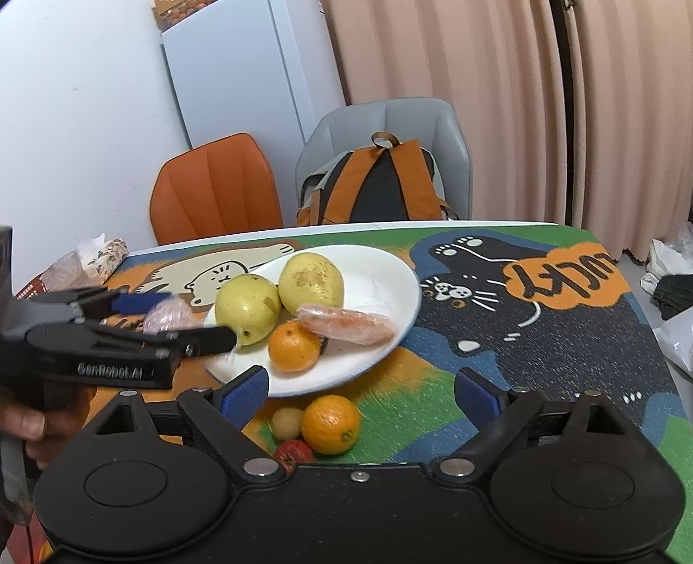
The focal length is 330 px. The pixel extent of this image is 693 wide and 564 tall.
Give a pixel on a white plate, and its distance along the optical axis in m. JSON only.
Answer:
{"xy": [386, 282], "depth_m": 0.317}

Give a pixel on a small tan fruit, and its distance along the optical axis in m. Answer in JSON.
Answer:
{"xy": [288, 423], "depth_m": 0.211}

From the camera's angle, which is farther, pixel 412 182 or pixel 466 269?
pixel 412 182

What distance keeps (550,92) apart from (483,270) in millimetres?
1260

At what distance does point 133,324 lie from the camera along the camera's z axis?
0.409 m

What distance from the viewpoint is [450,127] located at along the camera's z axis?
686 millimetres

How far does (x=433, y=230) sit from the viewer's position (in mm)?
443

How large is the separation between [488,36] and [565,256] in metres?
1.236

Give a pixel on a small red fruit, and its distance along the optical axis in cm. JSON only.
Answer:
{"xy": [293, 453], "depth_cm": 19.1}

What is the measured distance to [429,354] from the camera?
26.5 cm

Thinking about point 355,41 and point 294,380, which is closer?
point 294,380

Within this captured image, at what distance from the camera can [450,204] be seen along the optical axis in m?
0.702

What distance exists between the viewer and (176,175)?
3.455ft

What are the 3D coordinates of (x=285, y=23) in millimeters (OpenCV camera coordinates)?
(-207, -834, 824)

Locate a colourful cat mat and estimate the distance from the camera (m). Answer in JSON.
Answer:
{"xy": [529, 308], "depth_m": 0.278}

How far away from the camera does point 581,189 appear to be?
1205 mm

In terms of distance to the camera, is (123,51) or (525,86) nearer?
(123,51)

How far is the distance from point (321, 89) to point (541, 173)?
0.997 m

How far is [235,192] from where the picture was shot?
3.547 feet

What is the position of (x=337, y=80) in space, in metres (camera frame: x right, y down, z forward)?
(-0.047, -0.877, 1.269)

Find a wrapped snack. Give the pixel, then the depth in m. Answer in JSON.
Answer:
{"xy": [349, 325], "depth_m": 0.252}

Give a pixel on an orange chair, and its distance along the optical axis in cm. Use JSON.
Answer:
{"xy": [216, 192], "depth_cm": 109.7}

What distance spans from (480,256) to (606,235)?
58.15 inches
